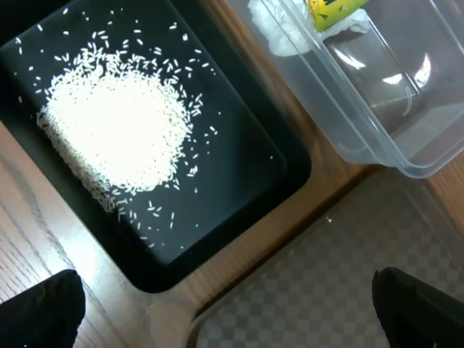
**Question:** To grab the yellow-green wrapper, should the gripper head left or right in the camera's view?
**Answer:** right

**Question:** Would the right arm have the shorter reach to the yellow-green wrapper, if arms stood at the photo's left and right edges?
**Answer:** yes

